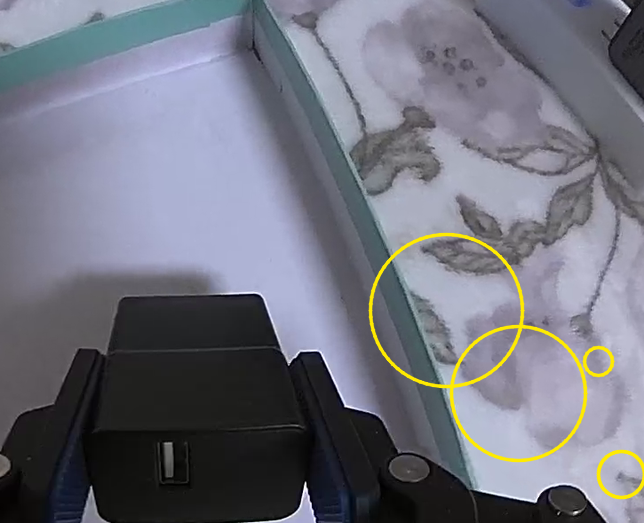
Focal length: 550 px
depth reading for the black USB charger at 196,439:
9.2 centimetres.
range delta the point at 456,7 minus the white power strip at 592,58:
3.1 centimetres.
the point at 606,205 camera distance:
19.7 centimetres.
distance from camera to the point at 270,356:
11.2 centimetres.
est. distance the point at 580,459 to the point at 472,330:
6.2 centimetres.
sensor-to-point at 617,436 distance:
16.9 centimetres.
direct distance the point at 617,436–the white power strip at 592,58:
13.9 centimetres.
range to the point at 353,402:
15.9 centimetres.
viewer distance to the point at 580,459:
16.5 centimetres.
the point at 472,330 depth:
17.4 centimetres.
